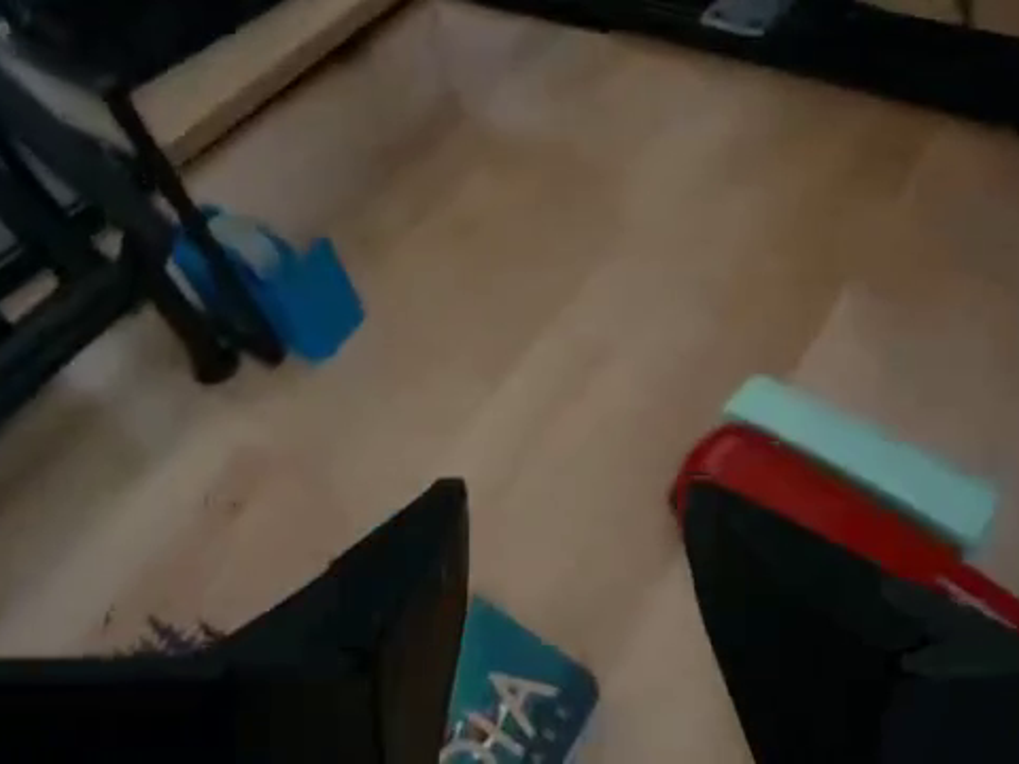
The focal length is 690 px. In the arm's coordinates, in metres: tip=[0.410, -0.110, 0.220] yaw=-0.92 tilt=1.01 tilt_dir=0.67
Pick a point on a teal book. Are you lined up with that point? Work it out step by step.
Teal book: pixel (523, 692)
Where the gripper would land if lowered vertically: (552, 754)
Error right in the picture ~ -0.011 m
Error up in the picture ~ 0.021 m
Picture right, in the arm's axes = (cos(yaw), sin(yaw)) = (cos(-0.92), sin(-0.92)) = (0.606, -0.796)
Picture up, in the arm's axes = (-sin(yaw), cos(yaw)) = (0.796, 0.606)
Move = error right * picture right + error up * picture up = -0.011 * (0.606, -0.796) + 0.021 * (0.796, 0.606) = (0.010, 0.021) m
New position = tip + move = (0.410, -0.110) + (0.010, 0.021) = (0.420, -0.089) m
Length of the move = sqrt(0.010**2 + 0.021**2) = 0.023 m
Lined up (within 0.02 m)? 0.023 >= 0.02, so no
